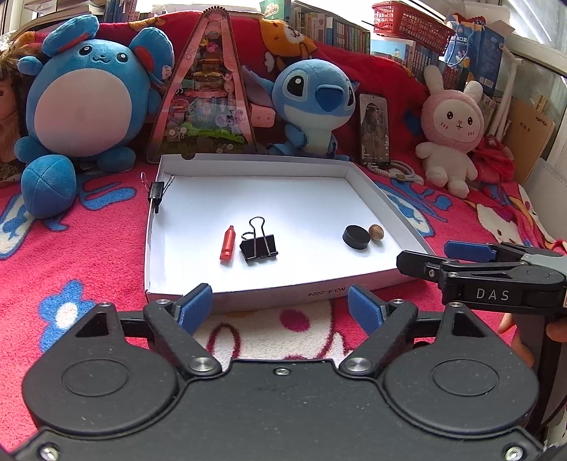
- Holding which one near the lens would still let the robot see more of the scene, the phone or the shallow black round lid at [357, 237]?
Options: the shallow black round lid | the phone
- the shallow black round lid
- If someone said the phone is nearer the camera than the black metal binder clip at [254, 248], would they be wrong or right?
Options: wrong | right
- wrong
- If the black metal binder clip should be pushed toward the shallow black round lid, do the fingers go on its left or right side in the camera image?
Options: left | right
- left
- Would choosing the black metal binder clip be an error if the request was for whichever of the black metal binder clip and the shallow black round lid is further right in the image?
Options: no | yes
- yes
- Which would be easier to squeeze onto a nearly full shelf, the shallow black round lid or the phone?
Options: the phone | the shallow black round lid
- the shallow black round lid
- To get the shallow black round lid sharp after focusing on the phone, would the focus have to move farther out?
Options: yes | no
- no
